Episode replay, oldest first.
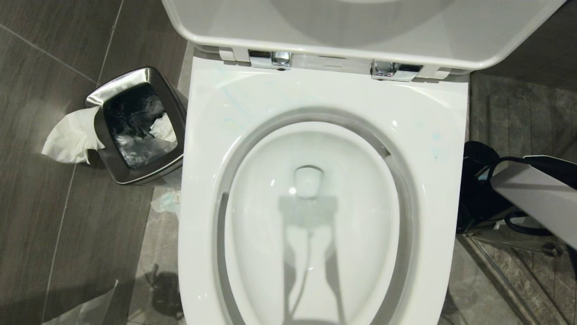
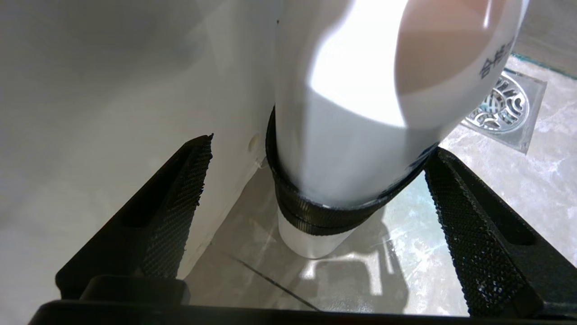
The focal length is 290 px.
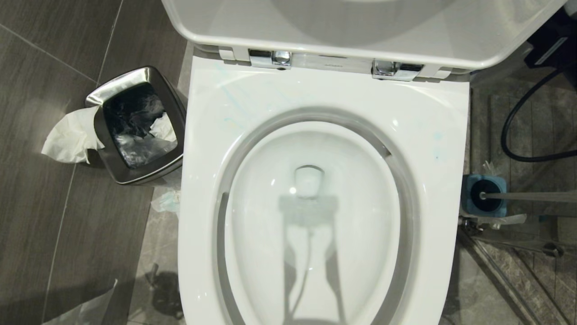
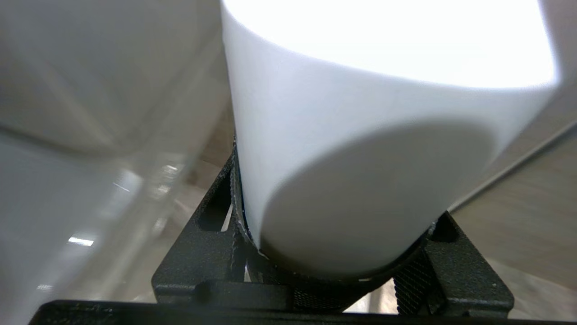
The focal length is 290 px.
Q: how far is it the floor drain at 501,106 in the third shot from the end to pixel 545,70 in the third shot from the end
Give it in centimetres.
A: Approximately 7.7 centimetres.
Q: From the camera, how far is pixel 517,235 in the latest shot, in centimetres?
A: Approximately 40.9 centimetres.
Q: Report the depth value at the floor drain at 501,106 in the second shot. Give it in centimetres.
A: Approximately 32.5 centimetres.
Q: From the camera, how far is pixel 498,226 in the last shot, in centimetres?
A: Approximately 40.5 centimetres.
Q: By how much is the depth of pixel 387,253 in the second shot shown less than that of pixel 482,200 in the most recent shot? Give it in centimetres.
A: 10.4 centimetres.
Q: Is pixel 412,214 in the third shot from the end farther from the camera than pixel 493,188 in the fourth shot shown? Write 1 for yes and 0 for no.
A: 0
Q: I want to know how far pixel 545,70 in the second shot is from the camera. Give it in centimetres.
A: Approximately 33.7 centimetres.
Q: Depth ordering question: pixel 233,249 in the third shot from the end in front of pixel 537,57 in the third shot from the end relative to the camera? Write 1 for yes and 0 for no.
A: 1
